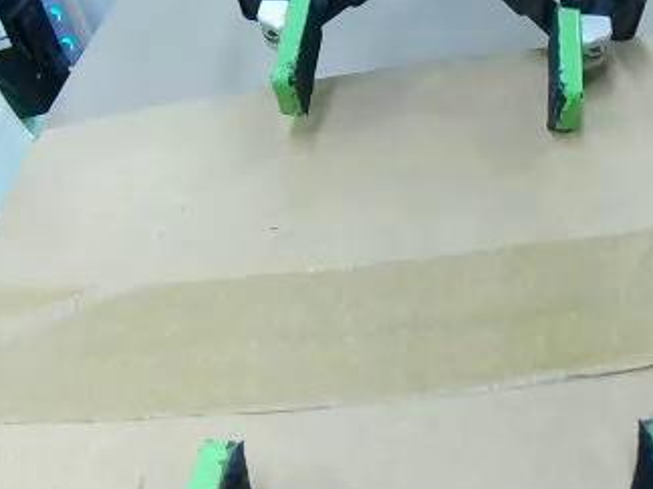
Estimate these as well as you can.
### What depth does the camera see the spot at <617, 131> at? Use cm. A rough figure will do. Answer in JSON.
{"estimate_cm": 23}

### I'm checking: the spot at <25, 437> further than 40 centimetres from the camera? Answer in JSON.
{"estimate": false}

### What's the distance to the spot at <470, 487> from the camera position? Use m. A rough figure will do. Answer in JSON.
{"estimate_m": 0.14}

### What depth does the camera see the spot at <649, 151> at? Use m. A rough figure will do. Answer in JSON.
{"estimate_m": 0.22}

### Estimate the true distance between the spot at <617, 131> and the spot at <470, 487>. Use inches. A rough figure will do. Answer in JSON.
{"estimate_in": 6}

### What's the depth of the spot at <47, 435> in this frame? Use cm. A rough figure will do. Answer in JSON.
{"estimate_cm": 19}

